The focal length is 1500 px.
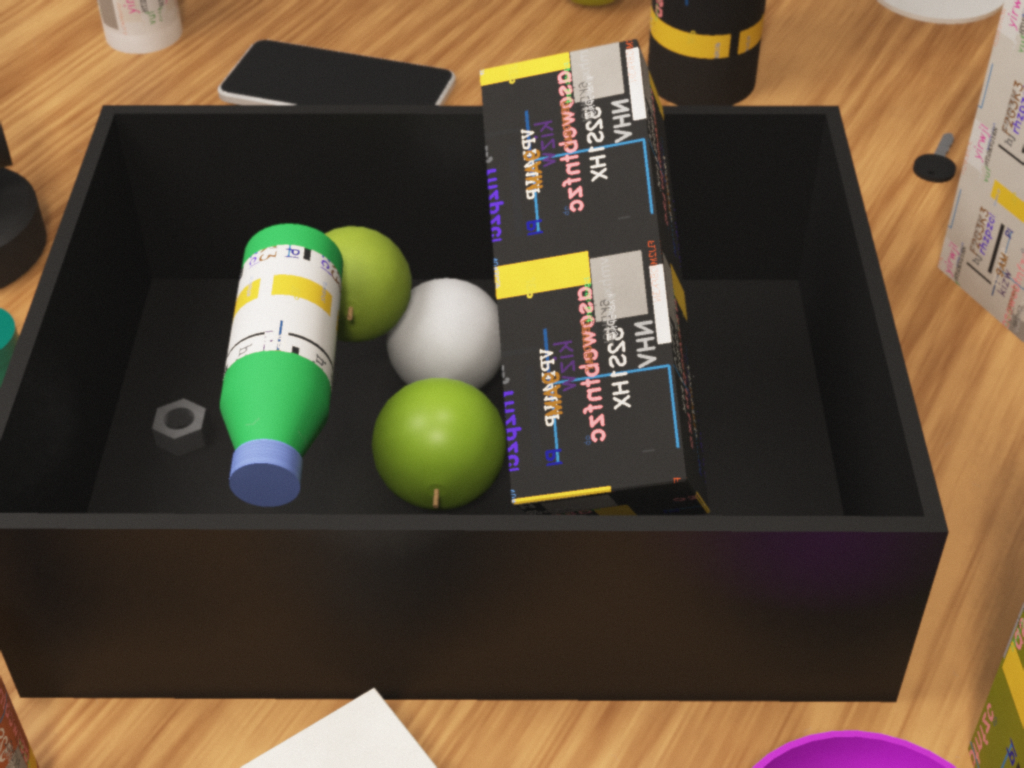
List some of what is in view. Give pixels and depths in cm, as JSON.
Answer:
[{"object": "bottle", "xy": [280, 359], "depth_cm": 65.5}, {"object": "key", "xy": [936, 163], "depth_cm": 96.8}]

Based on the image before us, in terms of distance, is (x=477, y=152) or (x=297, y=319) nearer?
(x=297, y=319)

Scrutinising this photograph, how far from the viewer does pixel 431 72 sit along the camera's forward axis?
1039mm

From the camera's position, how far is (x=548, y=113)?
0.667m

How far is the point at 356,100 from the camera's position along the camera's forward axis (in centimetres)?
101.5

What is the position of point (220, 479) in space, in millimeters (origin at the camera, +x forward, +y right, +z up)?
(776, -151, -50)

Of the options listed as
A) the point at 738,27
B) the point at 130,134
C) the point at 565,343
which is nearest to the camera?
the point at 565,343

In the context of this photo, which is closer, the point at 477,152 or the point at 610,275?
the point at 610,275

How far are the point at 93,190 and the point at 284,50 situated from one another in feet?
1.067

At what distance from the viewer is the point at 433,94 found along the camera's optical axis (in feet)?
3.346

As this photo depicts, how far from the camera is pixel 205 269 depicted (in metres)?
0.886

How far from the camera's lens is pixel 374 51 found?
1.074m

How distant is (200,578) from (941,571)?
0.358 meters

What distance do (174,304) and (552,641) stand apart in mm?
348

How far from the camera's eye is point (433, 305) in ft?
2.548

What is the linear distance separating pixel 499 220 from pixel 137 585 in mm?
220

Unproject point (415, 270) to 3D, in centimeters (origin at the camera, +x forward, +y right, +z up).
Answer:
(88.5, -5.7, 6.7)

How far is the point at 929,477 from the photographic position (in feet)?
2.026
